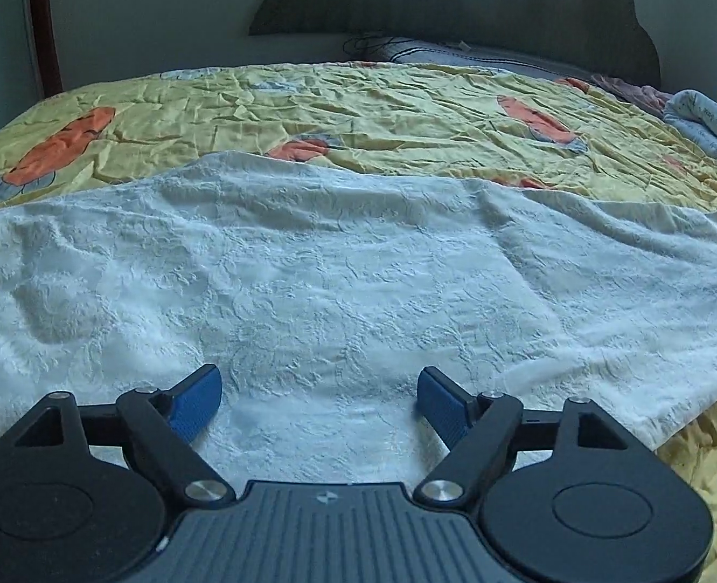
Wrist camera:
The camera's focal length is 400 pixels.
Q: How far away does the spot at (313, 98) sit from the point where this was shot?
Options: 429 mm | 1054 mm | 274 mm | 673 mm
A: 429 mm
Q: I want to know how far the spot at (618, 441) is from the camera.
Options: 159 mm | 753 mm | 73 mm | 345 mm
A: 73 mm
Q: Depth estimate for the spot at (603, 15), please.
Options: 1253 mm | 1997 mm | 494 mm | 786 mm
A: 1253 mm
Q: Please compare the spot at (390, 145) and the spot at (62, 307) and say which is nearer to the camera.
Options: the spot at (390, 145) | the spot at (62, 307)
A: the spot at (62, 307)
